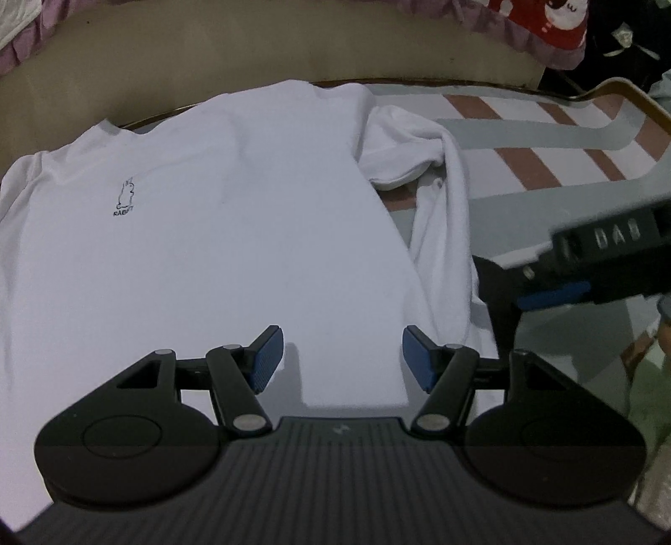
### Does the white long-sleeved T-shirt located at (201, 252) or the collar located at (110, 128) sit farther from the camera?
The collar

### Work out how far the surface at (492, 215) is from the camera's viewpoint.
Approx. 9.4 inches

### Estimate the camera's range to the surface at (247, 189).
Approx. 8.4 inches

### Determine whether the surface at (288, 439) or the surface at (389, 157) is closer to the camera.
The surface at (288, 439)

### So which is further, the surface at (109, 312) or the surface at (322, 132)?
The surface at (322, 132)

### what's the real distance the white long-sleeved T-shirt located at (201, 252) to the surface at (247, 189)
Approx. 2.2 inches

